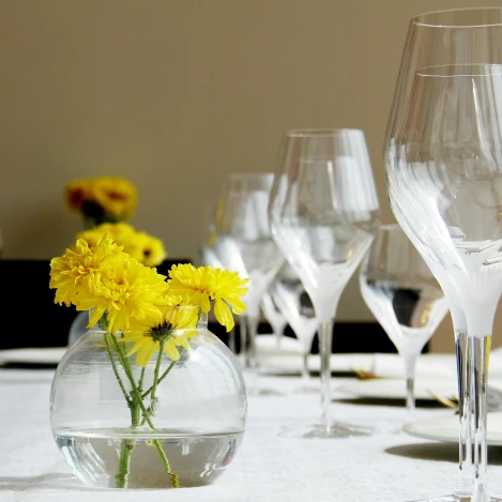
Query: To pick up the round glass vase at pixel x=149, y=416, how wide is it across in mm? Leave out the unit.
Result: 101
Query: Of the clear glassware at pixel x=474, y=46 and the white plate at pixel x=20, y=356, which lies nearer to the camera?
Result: clear glassware
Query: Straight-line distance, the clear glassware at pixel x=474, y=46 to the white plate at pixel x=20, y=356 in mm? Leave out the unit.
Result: 993
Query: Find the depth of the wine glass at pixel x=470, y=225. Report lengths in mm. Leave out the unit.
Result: 745
